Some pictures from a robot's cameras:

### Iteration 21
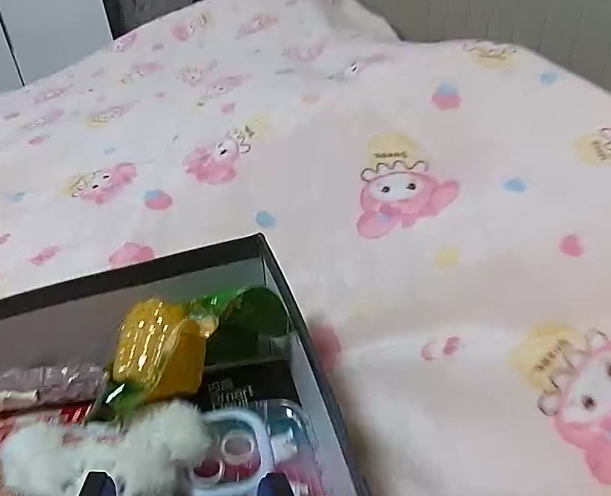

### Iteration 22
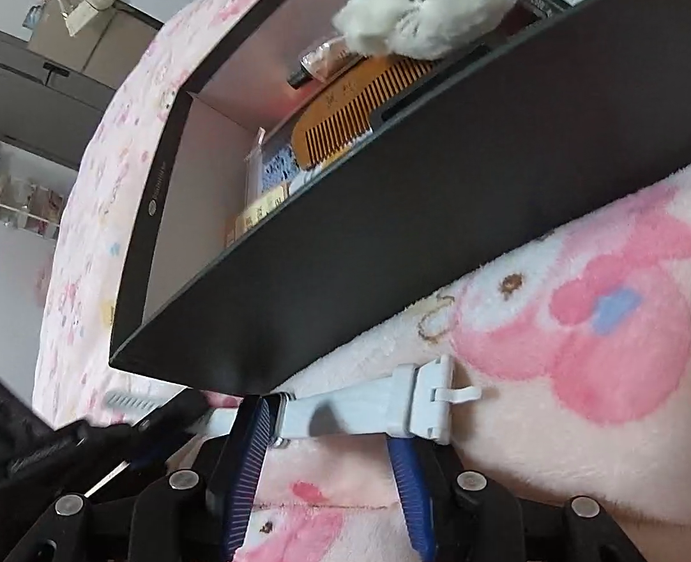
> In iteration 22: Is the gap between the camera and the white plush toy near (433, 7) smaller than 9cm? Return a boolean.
false
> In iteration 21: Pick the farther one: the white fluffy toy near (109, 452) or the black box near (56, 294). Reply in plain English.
The more distant is the black box.
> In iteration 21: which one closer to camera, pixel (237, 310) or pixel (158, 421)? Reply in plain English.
pixel (158, 421)
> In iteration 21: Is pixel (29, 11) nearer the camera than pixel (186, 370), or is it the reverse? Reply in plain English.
Pixel (186, 370) is the nearer one.
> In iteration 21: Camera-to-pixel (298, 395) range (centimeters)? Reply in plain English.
Approximately 25.8cm.
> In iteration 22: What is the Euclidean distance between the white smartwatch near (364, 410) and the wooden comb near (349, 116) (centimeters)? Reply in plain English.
That's roughly 15.1cm.
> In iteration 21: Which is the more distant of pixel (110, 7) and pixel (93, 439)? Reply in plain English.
Pixel (110, 7) lies farther out.
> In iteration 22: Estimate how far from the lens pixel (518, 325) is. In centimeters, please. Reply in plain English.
About 9.1cm.
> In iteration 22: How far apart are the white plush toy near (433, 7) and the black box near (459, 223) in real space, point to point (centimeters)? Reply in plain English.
The distance is about 10.4cm.
